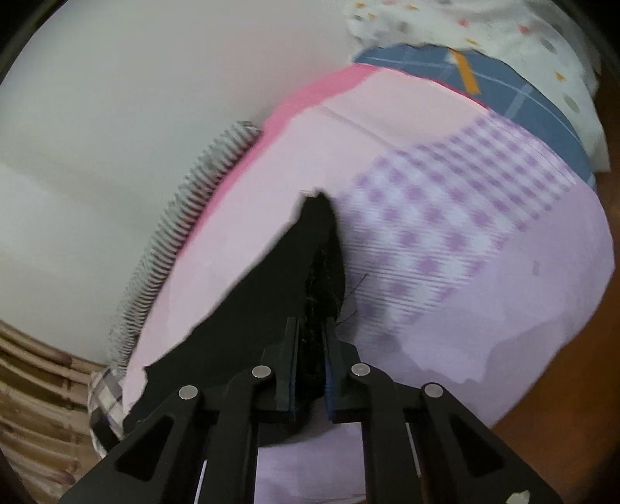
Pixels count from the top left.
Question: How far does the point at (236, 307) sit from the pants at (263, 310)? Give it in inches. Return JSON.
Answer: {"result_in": 2.0}

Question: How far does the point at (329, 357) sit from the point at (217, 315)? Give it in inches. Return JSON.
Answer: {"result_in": 8.7}

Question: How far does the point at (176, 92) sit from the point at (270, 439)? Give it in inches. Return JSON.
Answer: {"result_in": 26.4}

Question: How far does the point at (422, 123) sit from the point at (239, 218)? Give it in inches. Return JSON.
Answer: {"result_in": 11.3}

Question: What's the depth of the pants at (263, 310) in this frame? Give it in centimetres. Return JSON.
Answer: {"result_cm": 21.1}

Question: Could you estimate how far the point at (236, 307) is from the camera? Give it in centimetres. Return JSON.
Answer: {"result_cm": 24.7}

